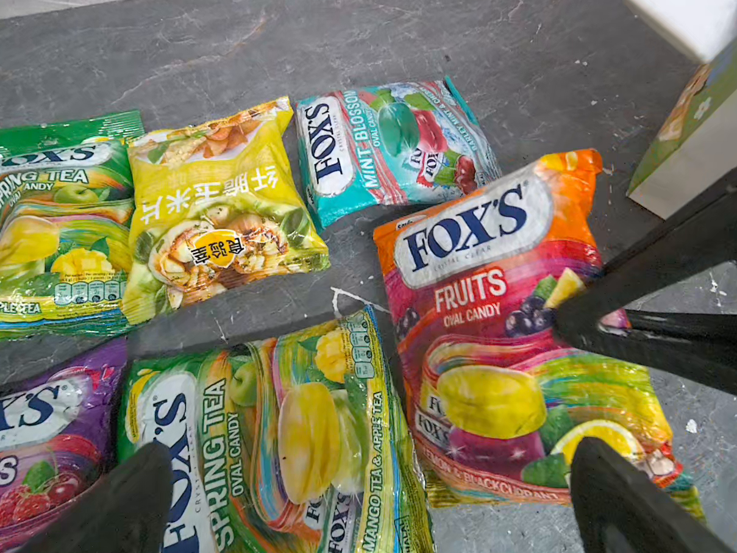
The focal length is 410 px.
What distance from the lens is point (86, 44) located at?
0.389 metres

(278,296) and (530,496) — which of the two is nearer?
(530,496)

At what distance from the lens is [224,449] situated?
21.5 centimetres

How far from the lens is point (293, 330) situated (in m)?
0.273

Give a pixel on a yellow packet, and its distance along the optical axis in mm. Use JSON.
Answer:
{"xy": [219, 213], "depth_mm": 252}

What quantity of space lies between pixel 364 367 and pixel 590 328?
0.119m

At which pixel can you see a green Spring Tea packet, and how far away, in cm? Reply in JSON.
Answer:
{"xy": [30, 219], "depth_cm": 25.4}

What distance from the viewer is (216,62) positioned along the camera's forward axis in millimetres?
379

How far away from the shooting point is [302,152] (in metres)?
0.306

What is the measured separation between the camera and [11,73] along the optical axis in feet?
1.222

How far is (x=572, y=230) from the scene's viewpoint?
165 millimetres

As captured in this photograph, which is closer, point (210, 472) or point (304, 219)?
point (210, 472)

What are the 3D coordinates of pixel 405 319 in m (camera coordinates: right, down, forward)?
(0.020, 0.020, 0.225)

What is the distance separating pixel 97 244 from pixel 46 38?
11.09 inches

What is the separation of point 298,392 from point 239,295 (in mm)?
91

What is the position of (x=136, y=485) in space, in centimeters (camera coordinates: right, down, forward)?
(-4.7, 3.9, 8.8)

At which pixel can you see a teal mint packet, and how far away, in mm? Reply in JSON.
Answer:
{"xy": [389, 149], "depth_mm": 291}

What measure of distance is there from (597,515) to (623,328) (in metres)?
0.086

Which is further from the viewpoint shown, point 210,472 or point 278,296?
point 278,296

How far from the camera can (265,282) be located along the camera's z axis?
28.6cm
